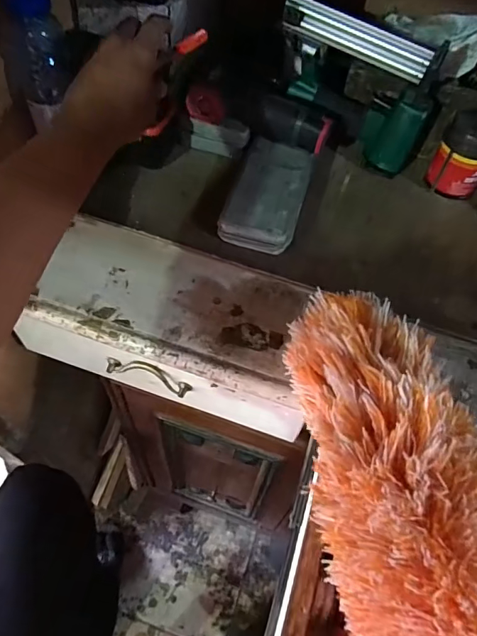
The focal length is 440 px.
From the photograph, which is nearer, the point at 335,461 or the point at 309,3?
the point at 335,461

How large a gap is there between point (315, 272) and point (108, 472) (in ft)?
2.697

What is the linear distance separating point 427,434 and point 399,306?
0.221m

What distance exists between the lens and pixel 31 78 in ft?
1.545

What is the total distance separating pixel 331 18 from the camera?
525 mm

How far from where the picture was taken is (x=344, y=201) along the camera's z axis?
23.04 inches

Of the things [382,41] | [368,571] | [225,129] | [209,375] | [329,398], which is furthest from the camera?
[225,129]

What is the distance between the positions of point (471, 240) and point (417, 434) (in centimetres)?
34.3

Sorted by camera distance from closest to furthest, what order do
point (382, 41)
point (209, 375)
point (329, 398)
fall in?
1. point (329, 398)
2. point (209, 375)
3. point (382, 41)

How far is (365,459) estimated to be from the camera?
32.8 centimetres

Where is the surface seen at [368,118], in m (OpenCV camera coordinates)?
(0.173, -0.266, 0.583)

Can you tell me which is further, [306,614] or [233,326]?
[233,326]

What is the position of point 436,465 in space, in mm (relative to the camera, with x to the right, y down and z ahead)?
(139, 103, 309)

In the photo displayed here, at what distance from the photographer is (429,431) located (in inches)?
12.51

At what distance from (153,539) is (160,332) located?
2.674 ft

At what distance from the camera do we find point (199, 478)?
1129 mm

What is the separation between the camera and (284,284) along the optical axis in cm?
52.0

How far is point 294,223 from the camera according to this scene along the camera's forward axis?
528 millimetres

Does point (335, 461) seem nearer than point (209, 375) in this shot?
Yes

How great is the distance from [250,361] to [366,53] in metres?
0.397

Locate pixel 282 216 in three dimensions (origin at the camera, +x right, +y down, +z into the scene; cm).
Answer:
(5.3, -12.1, 52.3)

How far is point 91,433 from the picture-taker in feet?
3.176

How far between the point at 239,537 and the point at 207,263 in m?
0.836
